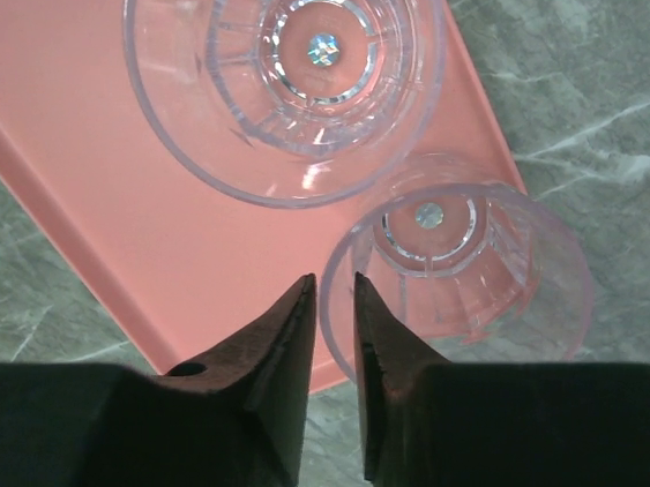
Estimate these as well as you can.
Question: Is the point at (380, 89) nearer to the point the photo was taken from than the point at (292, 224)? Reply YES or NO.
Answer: YES

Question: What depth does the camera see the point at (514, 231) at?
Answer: Approximately 8.2 inches

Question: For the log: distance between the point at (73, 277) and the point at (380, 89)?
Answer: Approximately 7.9 inches

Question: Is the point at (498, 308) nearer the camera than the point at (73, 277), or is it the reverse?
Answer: The point at (498, 308)

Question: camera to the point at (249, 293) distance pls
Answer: Approximately 9.8 inches

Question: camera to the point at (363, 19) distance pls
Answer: Approximately 7.4 inches

